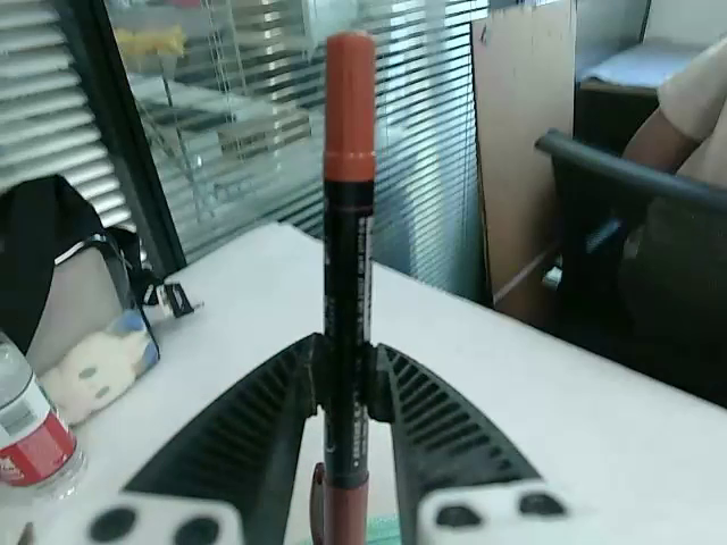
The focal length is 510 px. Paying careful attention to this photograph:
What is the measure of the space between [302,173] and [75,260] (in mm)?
523

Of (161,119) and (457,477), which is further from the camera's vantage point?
(161,119)

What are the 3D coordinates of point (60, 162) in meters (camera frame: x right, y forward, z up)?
(-0.376, 0.616, 0.132)

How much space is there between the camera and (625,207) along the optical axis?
0.62 metres

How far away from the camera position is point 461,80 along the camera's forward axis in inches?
44.33

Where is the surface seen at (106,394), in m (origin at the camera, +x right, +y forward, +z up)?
(-0.268, 0.513, -0.121)

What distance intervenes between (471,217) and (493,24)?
1.517 ft

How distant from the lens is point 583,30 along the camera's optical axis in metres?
1.31

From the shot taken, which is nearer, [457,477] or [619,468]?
[457,477]

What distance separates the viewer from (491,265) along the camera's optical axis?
1.32 metres

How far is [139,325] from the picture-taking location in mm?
536

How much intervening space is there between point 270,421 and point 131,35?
71.3 centimetres

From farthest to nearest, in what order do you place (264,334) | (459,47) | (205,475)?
(459,47) > (264,334) > (205,475)

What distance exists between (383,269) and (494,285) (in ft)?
2.45

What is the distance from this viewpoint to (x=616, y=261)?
0.70 meters

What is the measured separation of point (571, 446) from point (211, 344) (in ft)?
1.30

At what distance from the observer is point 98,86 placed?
1.973ft

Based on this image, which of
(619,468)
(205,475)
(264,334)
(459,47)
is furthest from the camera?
(459,47)

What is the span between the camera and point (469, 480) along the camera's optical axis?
85mm

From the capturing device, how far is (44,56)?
0.57 meters

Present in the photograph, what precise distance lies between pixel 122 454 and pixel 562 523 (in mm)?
497

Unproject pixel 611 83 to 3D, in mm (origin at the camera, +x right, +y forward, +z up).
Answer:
(572, 1243, 458)

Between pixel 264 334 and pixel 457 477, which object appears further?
pixel 264 334
